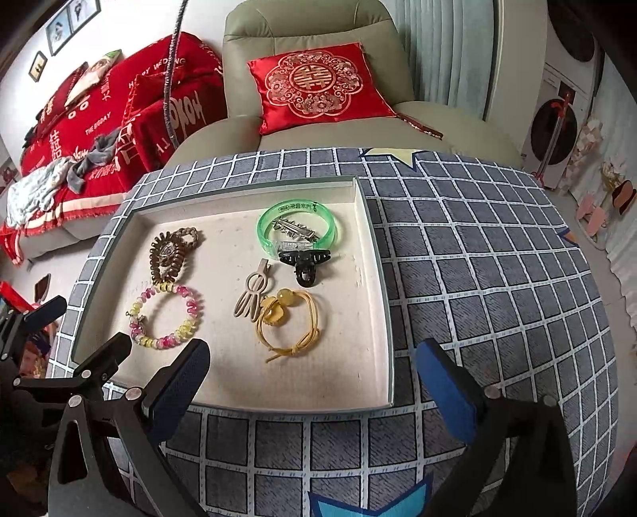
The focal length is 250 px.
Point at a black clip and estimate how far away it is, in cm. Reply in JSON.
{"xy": [303, 261], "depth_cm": 20.2}
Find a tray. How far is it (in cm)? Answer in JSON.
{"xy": [346, 372], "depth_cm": 16.2}
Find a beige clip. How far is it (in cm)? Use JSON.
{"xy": [249, 304], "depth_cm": 19.7}
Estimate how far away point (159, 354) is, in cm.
17.7
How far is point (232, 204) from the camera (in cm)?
25.9
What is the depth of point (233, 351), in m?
0.176
